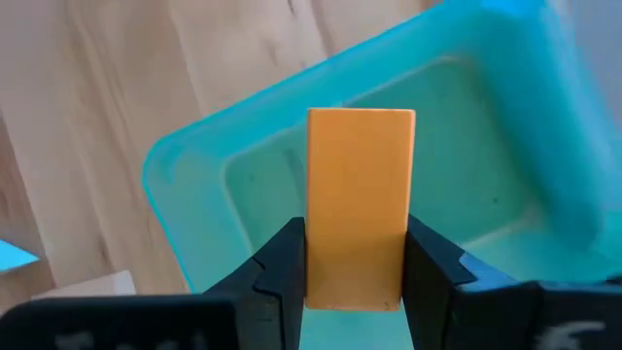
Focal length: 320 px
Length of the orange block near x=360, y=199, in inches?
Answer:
2.3 in.
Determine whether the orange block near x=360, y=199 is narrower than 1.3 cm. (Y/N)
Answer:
N.
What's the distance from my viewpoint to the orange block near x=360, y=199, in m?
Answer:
0.088 m.
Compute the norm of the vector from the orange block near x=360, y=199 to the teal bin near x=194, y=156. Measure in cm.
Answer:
14.3 cm.
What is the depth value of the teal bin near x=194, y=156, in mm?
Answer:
198 mm.
